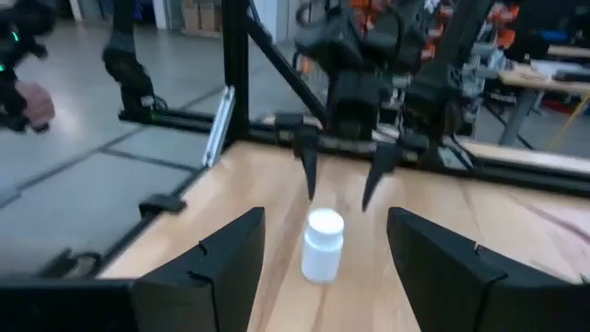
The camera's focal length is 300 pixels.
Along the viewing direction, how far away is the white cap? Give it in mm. 286 millimetres
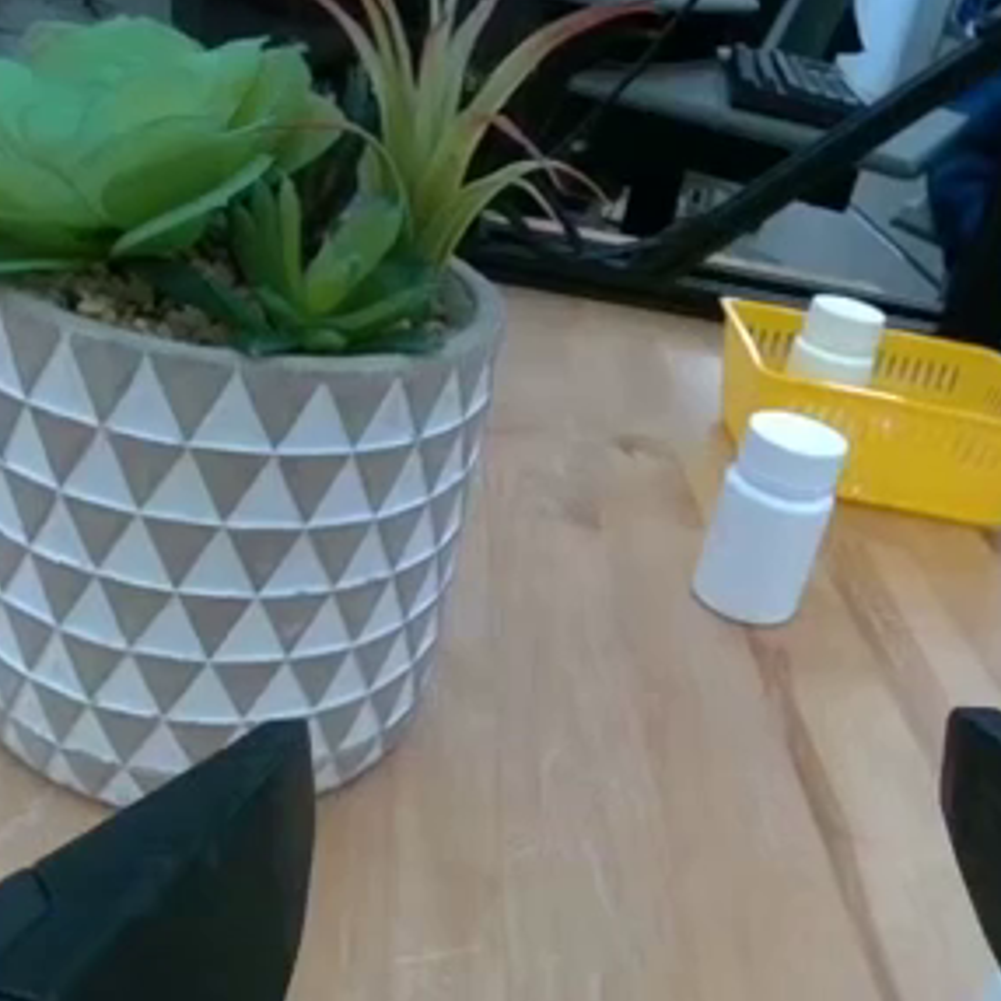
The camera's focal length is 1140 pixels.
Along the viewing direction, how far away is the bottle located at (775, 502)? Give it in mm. 396 millimetres
